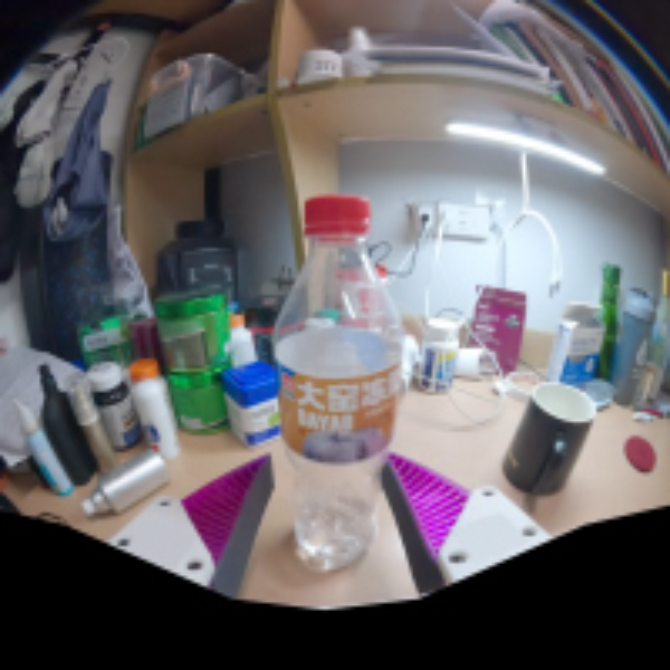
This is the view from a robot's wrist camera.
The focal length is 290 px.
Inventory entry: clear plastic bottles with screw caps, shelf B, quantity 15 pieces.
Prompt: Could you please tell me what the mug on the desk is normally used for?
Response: Drinking hot beverages

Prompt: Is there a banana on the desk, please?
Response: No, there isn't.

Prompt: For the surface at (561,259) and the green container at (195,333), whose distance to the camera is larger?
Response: The surface at (561,259)

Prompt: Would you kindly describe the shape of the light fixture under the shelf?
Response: It is a long, thin bar.

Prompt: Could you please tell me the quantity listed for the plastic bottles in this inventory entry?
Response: 15 pieces

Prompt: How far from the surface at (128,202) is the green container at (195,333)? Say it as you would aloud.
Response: Four hundred forty-two millimetres

